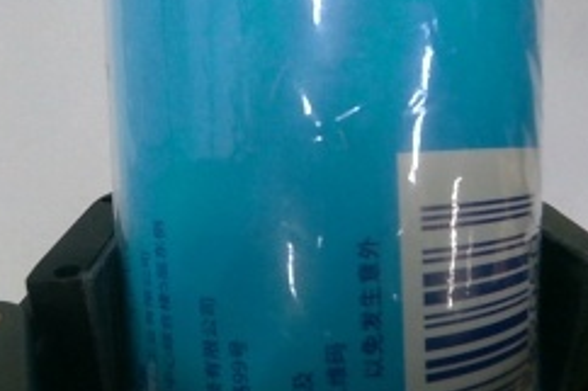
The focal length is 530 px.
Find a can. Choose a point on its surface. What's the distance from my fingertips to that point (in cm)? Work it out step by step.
Where the fingertips would meet: at (305, 212), depth: about 10.8 cm
Can: at (326, 69), depth: about 6.1 cm
Ahead = object depth - fingertip depth = 6.1 - 10.8 = -4.7 cm
Right of the fingertips: about 0.0 cm
Down from the fingertips: about -1.5 cm
Straight-line distance = sqrt(ahead^2 + right^2 + down^2) = sqrt((-4.7)^2 + 0.0^2 + (-1.5)^2) = 4.9 cm
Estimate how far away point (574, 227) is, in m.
0.090
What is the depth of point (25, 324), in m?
0.073
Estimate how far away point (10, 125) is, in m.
0.151
